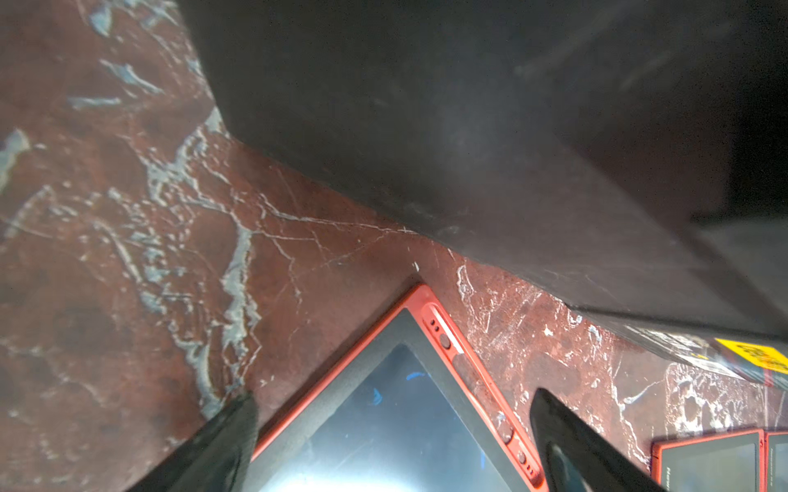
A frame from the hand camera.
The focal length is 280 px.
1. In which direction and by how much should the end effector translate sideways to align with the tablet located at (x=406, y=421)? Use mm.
Right 6 millimeters.
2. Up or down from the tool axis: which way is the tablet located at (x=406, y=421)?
Down.
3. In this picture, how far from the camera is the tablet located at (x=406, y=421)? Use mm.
Approximately 125 millimeters.
